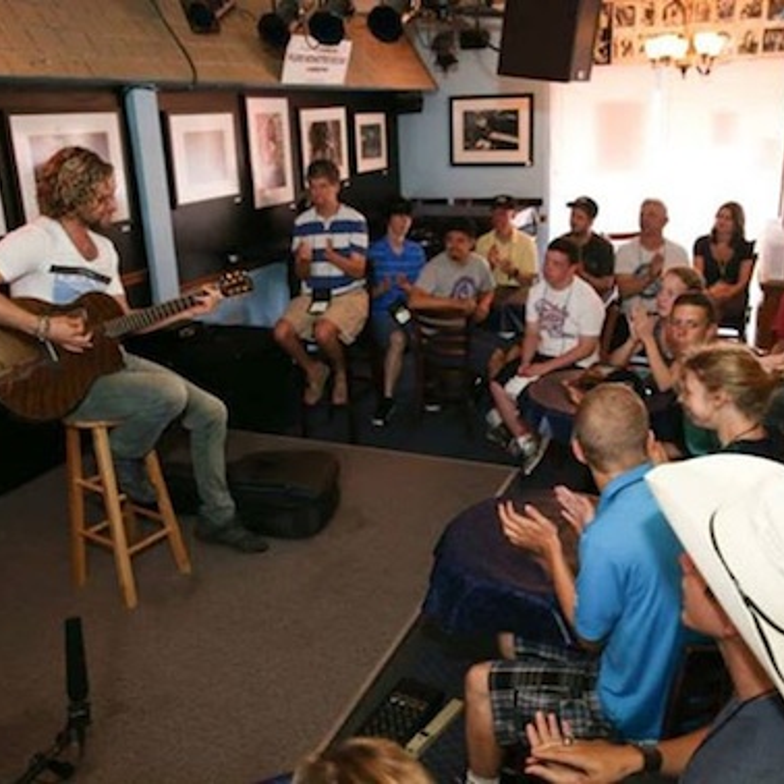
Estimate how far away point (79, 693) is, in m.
2.219
